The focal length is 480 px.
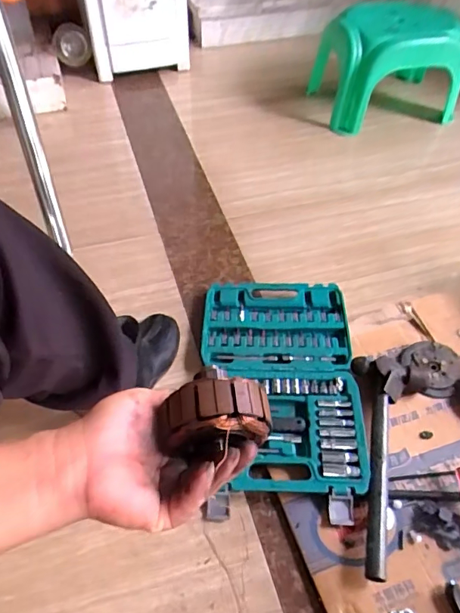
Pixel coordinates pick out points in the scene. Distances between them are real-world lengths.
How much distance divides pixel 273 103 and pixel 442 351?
994 millimetres

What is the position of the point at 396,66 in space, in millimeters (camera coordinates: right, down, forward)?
(436, -628, 1269)

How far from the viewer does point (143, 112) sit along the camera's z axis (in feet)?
4.437

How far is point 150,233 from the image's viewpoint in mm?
1047

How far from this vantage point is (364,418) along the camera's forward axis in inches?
28.39

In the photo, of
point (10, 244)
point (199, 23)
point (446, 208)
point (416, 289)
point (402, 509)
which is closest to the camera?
point (10, 244)

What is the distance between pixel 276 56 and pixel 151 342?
1.545 m

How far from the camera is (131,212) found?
111.0 cm

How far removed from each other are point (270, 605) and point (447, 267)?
0.747 m

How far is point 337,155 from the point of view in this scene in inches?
52.04

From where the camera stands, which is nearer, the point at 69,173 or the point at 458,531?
the point at 458,531

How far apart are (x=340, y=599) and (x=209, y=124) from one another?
122.7cm

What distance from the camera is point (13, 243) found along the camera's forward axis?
44.2cm

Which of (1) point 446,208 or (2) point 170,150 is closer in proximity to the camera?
(1) point 446,208

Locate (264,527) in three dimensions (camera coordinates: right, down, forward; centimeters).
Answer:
(4.8, 30.7, 65.5)

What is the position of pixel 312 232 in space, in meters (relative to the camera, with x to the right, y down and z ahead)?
(0.184, -0.165, 1.074)

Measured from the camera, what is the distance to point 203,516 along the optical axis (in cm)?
65.9

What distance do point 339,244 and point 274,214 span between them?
17.0 cm

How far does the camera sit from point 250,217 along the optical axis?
3.639 feet

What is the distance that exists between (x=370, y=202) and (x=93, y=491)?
1034 mm

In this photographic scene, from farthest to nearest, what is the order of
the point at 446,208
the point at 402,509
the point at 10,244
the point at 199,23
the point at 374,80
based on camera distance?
the point at 199,23, the point at 374,80, the point at 446,208, the point at 402,509, the point at 10,244

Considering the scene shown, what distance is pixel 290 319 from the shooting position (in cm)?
86.9

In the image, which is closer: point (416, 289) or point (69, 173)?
point (416, 289)
